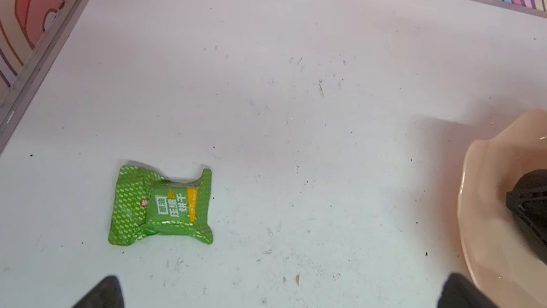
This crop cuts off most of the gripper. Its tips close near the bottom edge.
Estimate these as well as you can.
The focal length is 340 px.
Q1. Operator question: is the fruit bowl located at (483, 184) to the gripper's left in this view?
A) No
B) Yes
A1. A

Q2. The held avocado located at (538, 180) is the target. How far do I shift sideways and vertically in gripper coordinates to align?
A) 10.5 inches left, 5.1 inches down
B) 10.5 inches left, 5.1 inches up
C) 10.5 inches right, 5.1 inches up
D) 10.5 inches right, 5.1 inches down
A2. D

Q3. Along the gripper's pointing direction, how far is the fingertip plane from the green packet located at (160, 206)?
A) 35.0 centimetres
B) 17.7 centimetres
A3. B

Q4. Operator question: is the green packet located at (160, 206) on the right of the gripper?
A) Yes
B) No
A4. B

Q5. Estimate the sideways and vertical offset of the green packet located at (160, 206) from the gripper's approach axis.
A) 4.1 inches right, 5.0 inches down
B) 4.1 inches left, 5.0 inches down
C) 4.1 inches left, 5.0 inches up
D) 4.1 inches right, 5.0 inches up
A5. B

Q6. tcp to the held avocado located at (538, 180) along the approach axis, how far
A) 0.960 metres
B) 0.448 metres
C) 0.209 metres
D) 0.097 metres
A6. C

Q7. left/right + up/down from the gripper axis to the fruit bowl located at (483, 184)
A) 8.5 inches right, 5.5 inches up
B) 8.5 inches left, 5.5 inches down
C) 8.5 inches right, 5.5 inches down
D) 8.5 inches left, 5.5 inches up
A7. C

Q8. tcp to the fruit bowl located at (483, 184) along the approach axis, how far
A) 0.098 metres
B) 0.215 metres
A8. B

